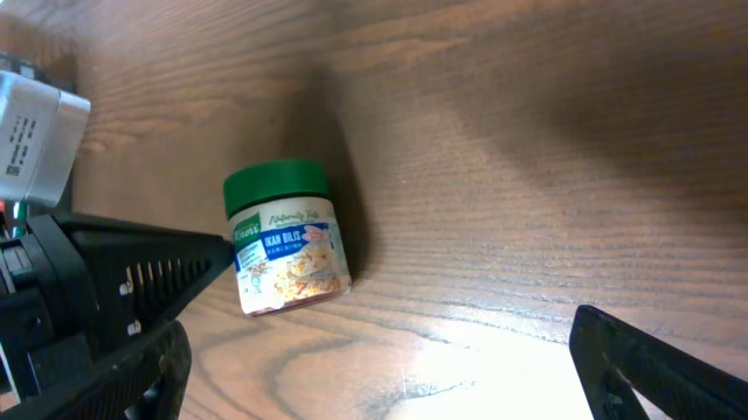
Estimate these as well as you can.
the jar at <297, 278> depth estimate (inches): 8.0
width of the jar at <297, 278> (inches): 2.4
